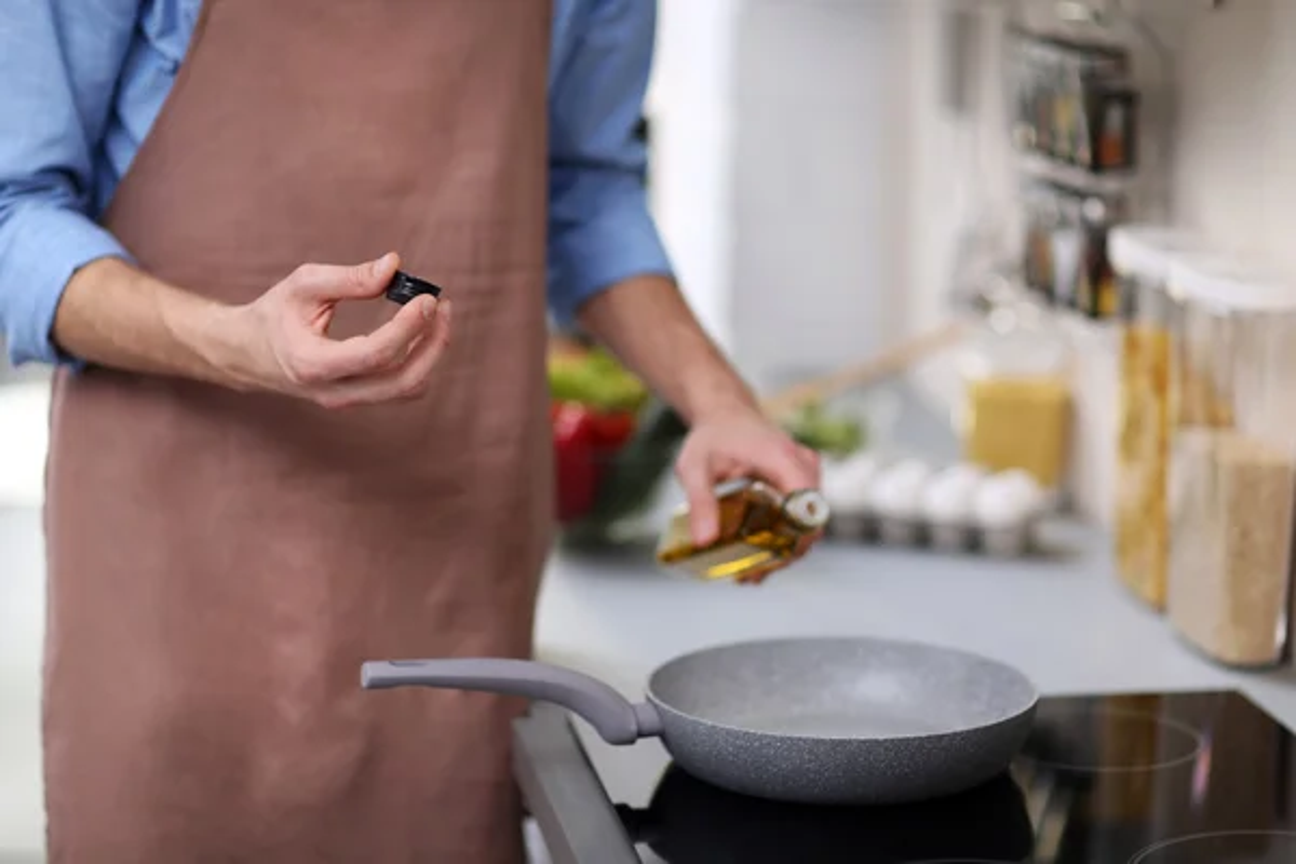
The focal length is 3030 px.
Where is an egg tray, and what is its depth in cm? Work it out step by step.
Location: (936, 534)
Edge pixels: (826, 530), (1035, 543)
Apparent size = sqrt((1035 - 826)^2 + (543 - 530)^2) = 209 px
True size: about 19.4 cm
Depth = focal length * true size / apparent size = 3030 * 19.4 / 209 = 281.3 cm
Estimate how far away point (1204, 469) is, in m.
2.320
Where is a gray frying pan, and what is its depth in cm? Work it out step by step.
Location: (791, 716)
Edge pixels: (363, 683), (1024, 735)
Apparent size = sqrt((1024 - 363)^2 + (735 - 683)^2) = 663 px
True size: about 42.6 cm
Depth = focal length * true size / apparent size = 3030 * 42.6 / 663 = 194.7 cm
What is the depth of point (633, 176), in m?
2.192
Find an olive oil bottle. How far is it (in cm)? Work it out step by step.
Location: (744, 532)
Edge pixels: (657, 560), (826, 504)
Apparent size = sqrt((826 - 657)^2 + (560 - 504)^2) = 178 px
True size: about 12.1 cm
Depth = focal length * true size / apparent size = 3030 * 12.1 / 178 = 206.0 cm
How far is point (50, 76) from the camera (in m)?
1.923
